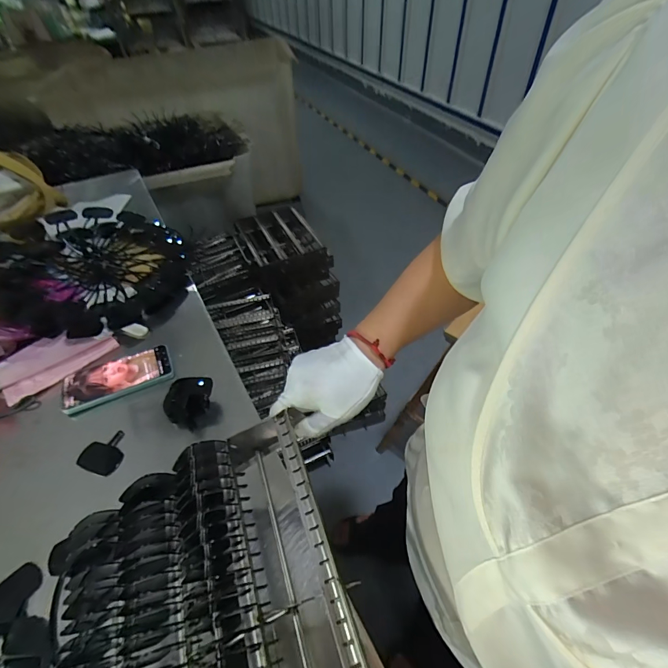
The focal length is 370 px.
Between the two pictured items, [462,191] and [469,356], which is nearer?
[469,356]

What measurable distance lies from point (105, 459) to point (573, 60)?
0.621 meters

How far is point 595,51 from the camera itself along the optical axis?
175 mm

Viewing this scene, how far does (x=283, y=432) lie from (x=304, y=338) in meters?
1.204

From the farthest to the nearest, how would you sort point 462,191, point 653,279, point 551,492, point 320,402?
point 462,191 > point 320,402 > point 551,492 > point 653,279

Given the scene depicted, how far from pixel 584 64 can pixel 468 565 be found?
280 mm

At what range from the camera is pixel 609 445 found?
0.579 ft

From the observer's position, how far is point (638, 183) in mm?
163

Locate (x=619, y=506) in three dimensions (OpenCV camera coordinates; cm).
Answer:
(13.4, 8.1, 17.5)

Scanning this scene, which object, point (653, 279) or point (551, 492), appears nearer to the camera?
point (653, 279)

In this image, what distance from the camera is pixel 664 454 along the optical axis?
0.531 feet

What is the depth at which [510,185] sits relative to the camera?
0.232 metres

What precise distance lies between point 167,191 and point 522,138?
1.310 m

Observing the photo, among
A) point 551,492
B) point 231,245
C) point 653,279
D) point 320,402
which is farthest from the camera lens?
point 231,245

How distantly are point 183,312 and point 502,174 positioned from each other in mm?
624

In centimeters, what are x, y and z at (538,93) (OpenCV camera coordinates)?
(11.2, -13.1, 20.4)

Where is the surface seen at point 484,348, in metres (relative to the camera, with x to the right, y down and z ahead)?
(0.097, 0.009, 0.240)

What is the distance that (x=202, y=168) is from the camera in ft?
4.103

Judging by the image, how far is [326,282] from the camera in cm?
142.5

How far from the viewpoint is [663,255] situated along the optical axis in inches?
6.03

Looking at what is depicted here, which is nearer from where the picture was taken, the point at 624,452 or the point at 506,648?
the point at 624,452

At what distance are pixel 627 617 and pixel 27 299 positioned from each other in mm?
862

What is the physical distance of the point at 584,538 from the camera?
0.177 meters
